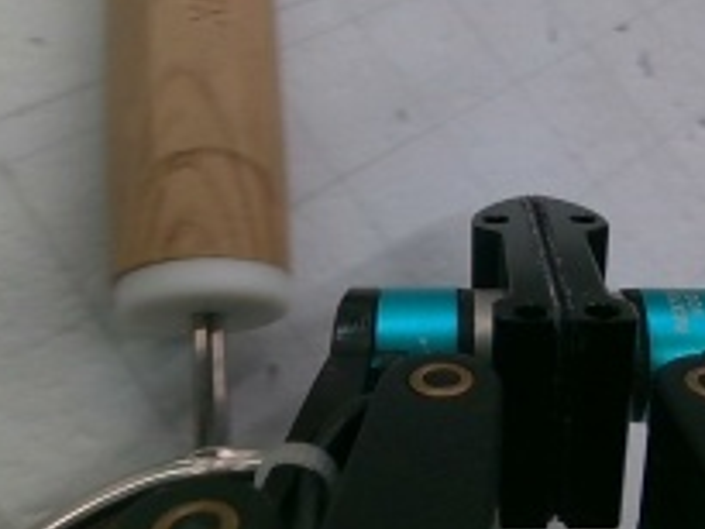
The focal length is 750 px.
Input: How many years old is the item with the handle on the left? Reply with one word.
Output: Unknown
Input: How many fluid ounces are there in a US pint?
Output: There are 16 US fluid ounces in a US pint.
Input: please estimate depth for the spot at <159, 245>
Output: 9.2 centimeters.
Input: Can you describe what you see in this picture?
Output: A wooden handle with a white end collar and a metal rod lies on a pale, marked surface, next to my black gripper with bright blue parts.
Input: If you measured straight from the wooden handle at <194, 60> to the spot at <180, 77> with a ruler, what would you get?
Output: 0.3 centimeters.
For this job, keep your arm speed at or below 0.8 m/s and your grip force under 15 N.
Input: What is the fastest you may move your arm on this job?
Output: 0.8 m/s
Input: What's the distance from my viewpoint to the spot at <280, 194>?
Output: 10.1 centimeters.
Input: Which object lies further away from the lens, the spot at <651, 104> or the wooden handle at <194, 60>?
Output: The spot at <651, 104>.
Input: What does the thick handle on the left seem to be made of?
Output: Light brown wood
